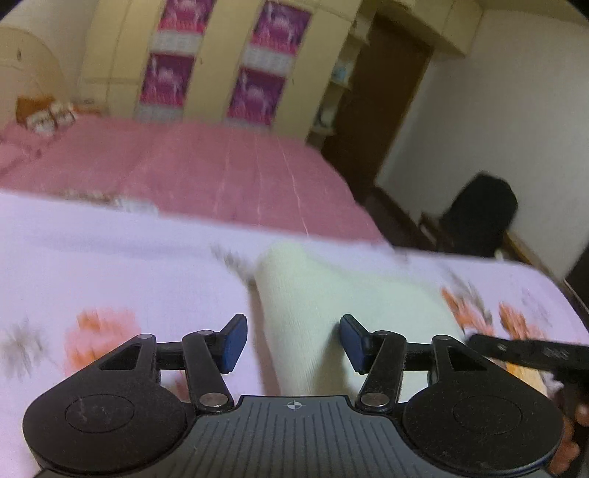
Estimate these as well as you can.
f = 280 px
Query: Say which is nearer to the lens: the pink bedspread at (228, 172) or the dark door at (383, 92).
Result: pink bedspread
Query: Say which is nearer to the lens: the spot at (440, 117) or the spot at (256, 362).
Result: spot at (256, 362)
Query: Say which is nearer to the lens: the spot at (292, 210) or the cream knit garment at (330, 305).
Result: cream knit garment at (330, 305)
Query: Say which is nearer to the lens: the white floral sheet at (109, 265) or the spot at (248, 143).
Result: white floral sheet at (109, 265)
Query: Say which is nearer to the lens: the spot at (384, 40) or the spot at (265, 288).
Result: spot at (265, 288)
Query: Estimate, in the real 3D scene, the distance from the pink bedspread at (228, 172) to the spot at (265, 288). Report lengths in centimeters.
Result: 89.7
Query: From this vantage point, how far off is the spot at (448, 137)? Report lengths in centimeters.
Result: 201.2
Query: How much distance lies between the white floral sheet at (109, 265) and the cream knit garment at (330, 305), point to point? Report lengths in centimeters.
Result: 14.4
